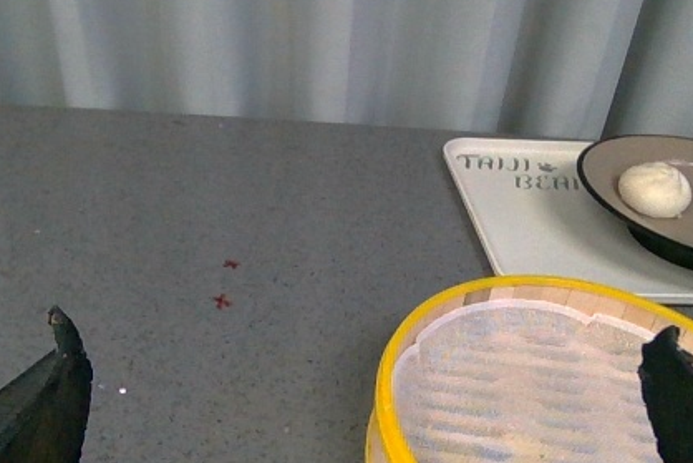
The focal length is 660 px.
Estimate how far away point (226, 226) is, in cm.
57.8
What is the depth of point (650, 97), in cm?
73.8
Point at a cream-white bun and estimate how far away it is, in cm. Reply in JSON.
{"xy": [654, 188], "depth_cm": 57.9}
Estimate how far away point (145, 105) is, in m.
0.789
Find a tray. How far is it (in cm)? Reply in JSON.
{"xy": [539, 223], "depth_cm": 60.5}
